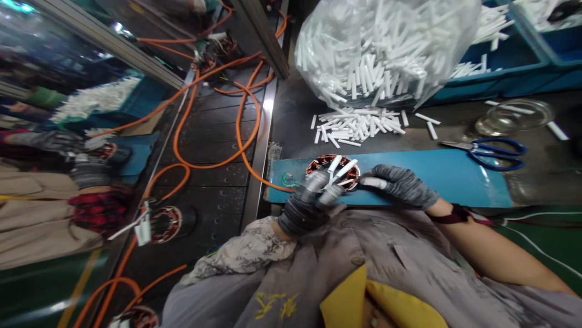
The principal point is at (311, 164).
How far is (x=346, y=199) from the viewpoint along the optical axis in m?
0.341

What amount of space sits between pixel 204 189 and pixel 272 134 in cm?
31.9

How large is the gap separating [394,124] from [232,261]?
513 millimetres

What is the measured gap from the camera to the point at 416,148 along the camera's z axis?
34.0 centimetres

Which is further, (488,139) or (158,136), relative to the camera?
(158,136)

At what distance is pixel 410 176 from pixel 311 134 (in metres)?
0.278

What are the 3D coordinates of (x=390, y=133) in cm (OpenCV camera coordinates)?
(20.2, -10.5, 36.3)

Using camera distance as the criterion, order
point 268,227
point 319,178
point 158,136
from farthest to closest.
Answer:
point 158,136 > point 268,227 > point 319,178

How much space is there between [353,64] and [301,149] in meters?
0.267

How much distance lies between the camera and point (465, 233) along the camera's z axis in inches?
8.92

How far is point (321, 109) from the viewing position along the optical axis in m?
0.433

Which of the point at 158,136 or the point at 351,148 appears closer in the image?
the point at 351,148

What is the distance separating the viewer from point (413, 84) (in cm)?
28.5

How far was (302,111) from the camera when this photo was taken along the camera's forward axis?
0.450 m

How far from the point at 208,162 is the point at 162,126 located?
37.8cm

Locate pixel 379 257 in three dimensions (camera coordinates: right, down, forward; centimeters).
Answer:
(10.6, 19.2, 22.3)

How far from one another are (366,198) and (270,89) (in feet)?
1.917

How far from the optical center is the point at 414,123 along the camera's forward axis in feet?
1.179

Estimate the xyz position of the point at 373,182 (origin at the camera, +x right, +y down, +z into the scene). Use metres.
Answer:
(0.117, 0.044, 0.268)

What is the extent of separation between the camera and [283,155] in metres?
0.415

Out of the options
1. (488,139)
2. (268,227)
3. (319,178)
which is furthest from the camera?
(488,139)

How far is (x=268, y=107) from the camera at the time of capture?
1.658 feet

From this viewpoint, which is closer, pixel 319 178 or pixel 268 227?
pixel 319 178
